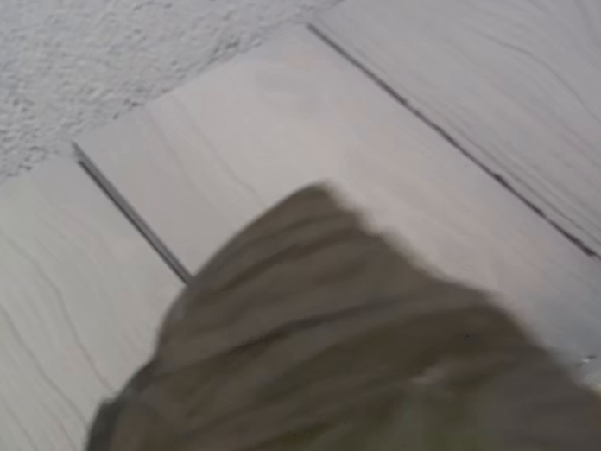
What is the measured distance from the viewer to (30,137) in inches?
12.05

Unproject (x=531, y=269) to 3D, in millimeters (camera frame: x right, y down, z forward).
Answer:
(124, 25, 341)

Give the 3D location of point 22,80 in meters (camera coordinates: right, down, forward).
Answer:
(-0.144, -0.068, 0.290)

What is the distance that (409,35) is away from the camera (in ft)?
1.250

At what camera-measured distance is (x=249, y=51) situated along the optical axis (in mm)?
362

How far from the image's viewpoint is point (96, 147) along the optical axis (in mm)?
322

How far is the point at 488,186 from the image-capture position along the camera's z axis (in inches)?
13.87

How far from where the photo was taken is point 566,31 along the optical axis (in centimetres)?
40.0

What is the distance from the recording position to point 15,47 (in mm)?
281

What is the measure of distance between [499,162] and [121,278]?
22.3cm

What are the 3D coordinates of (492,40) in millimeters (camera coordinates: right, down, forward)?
(112, -101, 390)

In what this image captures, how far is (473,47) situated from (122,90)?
0.212 meters

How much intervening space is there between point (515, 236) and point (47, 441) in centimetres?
26.8

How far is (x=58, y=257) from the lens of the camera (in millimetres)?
294

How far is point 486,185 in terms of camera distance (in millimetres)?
352

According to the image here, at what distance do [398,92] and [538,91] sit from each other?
0.274ft
